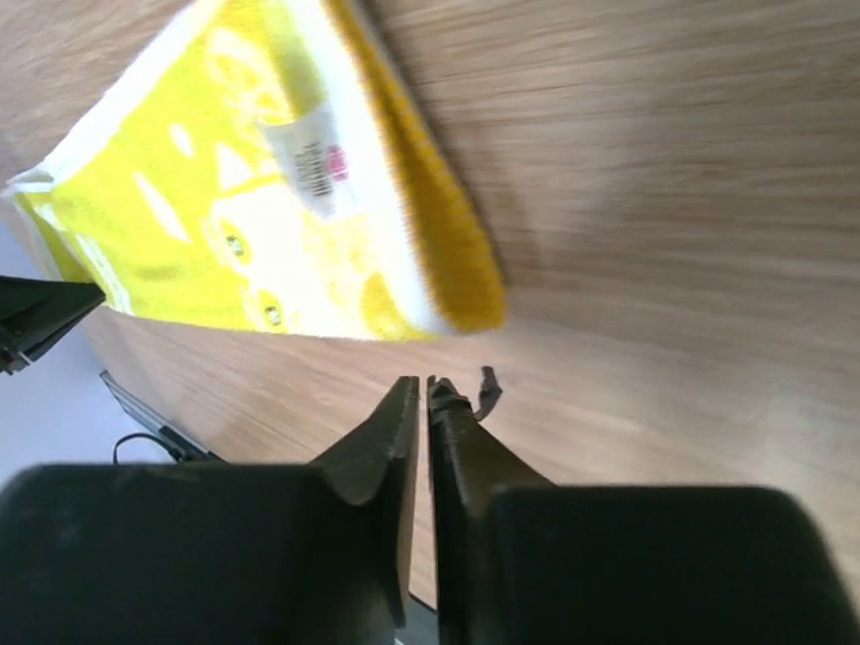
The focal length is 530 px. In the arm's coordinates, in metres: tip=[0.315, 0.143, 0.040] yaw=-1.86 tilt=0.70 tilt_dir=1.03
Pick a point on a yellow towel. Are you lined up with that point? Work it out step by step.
Yellow towel: at (258, 182)
Spot straight below the gripper: (483, 331)
Gap right in the image ~ -0.093 m
Gap up in the image ~ 0.025 m
Image right, in the arm's axes = (cos(yaw), sin(yaw)) = (cos(-1.86), sin(-1.86)) = (-0.285, -0.958)
Image up, in the arm's axes = (-sin(yaw), cos(yaw)) = (0.958, -0.285)
Move = gap right * image right + gap up * image up = -0.093 * (-0.285, -0.958) + 0.025 * (0.958, -0.285) = (0.050, 0.082) m
Goal = tip + move = (0.315, 0.143) + (0.050, 0.082) = (0.365, 0.225) m
Distance to move = sqrt(0.050**2 + 0.082**2) = 0.096 m
Lined up (within 0.02 m)? 0.096 >= 0.02, so no
